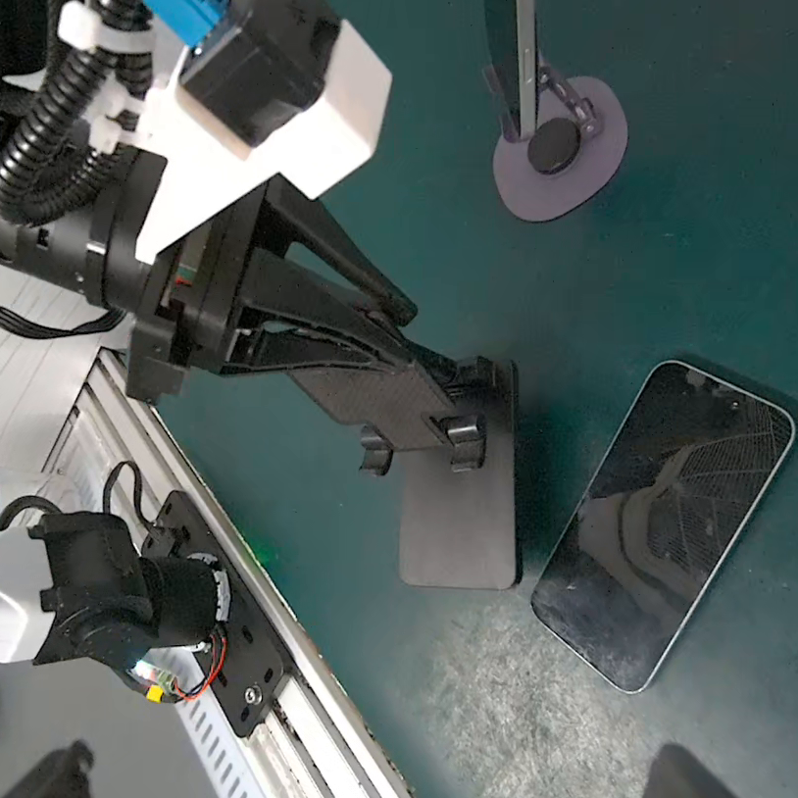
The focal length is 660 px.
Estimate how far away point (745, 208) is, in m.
0.34
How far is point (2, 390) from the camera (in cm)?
68.6
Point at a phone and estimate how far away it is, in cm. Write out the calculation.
Location: (664, 525)
Edge pixels: (582, 659), (736, 382)
Size in pixels = √((736 − 582)² + (659 − 382)²) = 317 px
Real size ≈ 14.8 cm
Distance = focal length × real size / size in pixels = 660 × 14.8 / 317 = 30.8 cm
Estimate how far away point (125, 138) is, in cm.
19.6
